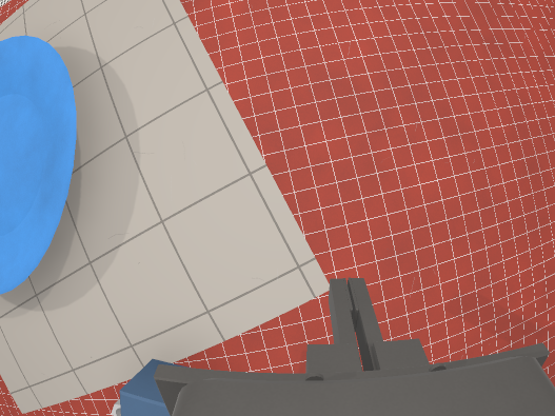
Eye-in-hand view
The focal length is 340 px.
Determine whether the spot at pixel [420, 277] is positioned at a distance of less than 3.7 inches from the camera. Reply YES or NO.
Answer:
NO
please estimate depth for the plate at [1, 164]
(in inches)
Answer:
7.7 inches
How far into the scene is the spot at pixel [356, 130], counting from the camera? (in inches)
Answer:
7.5 inches
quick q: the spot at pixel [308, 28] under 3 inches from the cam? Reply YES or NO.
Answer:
NO
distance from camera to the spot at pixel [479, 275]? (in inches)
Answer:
7.2 inches
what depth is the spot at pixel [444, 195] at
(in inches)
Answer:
7.3 inches
